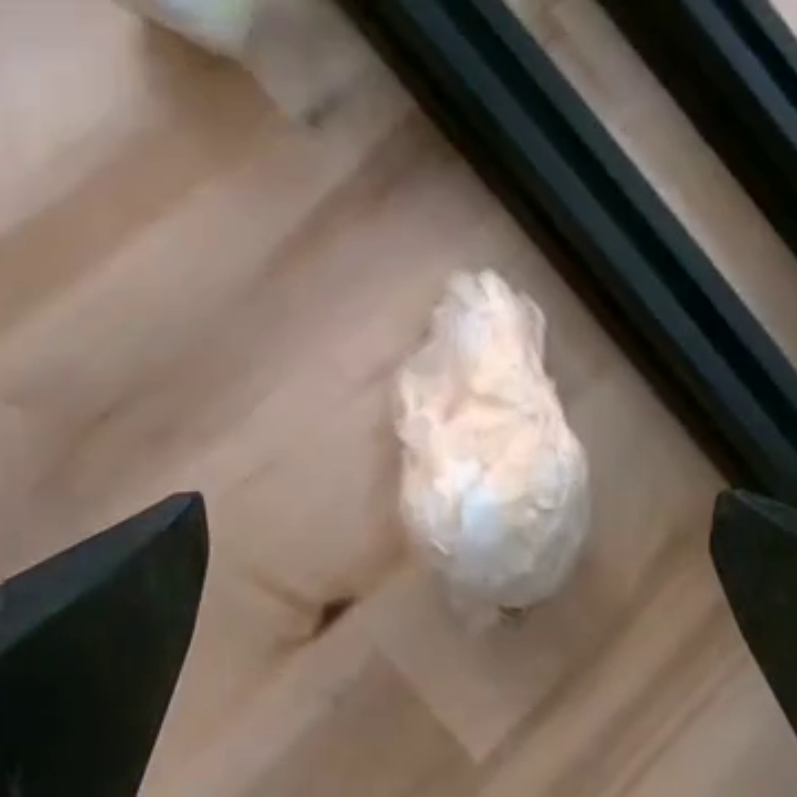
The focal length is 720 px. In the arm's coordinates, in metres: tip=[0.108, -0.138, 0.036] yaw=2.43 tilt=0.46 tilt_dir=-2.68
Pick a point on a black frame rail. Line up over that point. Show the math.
Black frame rail: pixel (616, 244)
Where the gripper would land: (427, 505)
Gap right in the picture ~ 0.045 m
Gap up in the picture ~ 0.058 m
Picture right, in the arm's axes = (cos(yaw), sin(yaw)) = (cos(2.43), sin(2.43)) = (-0.757, 0.653)
Picture up, in the arm's axes = (-sin(yaw), cos(yaw)) = (-0.653, -0.757)
Move = gap right * picture right + gap up * picture up = 0.045 * (-0.757, 0.653) + 0.058 * (-0.653, -0.757) = (-0.072, -0.015) m
Target = tip + move = (0.108, -0.138) + (-0.072, -0.015) = (0.036, -0.153) m
Length of the move = sqrt((-0.072)**2 + (-0.015)**2) = 0.074 m
Already lined up (within 0.02 m)? 0.074 >= 0.02, so no
